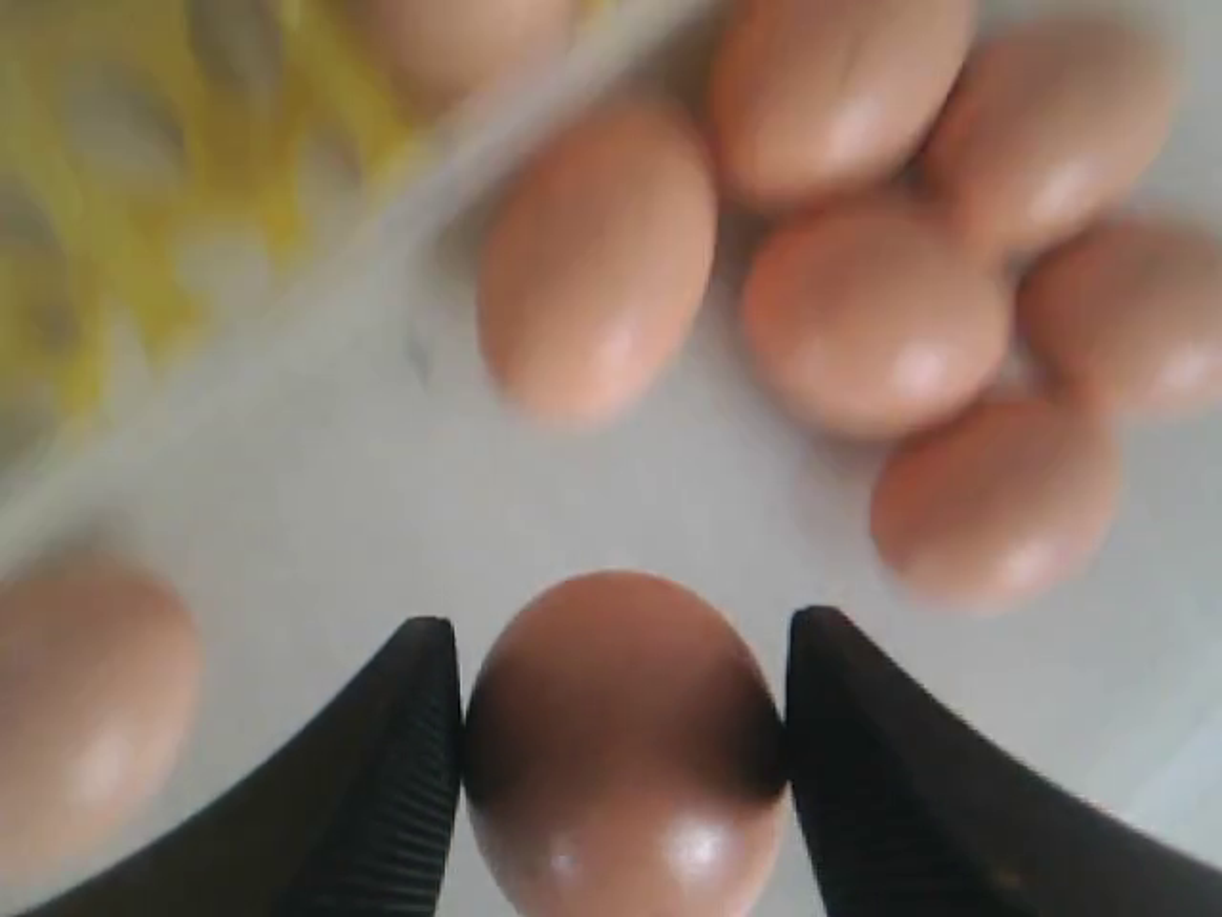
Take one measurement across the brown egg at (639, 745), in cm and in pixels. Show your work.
Actual span ≈ 3.8 cm
Endpoints: (468, 745), (779, 745)
Span in pixels = 779 − 468 = 311 px
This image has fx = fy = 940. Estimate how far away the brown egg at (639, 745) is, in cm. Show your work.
Depth = focal length × actual span / span in pixels = 940 × 3.8 / 311 = 11.5 cm
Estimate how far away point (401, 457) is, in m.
0.208
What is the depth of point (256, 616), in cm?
20.4
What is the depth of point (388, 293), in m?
0.201
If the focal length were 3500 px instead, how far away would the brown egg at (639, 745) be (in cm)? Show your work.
Depth = focal length × actual span / span in pixels = 3500 × 3.8 / 311 = 42.8 cm
